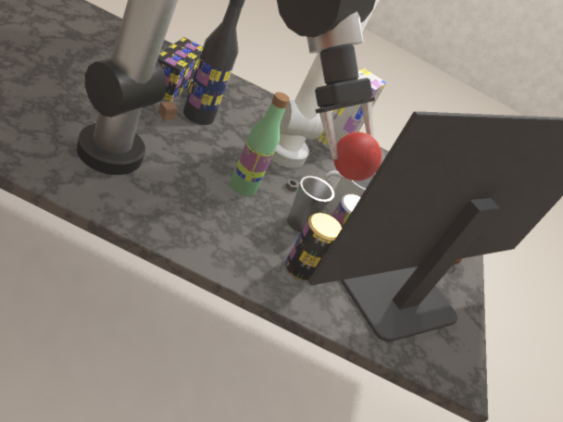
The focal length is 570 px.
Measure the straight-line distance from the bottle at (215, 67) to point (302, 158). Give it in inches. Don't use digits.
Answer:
Eleven inches
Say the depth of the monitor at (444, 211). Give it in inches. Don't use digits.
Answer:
Thirty-seven inches
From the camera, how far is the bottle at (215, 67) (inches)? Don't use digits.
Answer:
Forty-eight inches
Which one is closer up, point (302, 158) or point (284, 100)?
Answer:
Point (284, 100)
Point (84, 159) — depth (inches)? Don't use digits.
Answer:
Forty-two inches
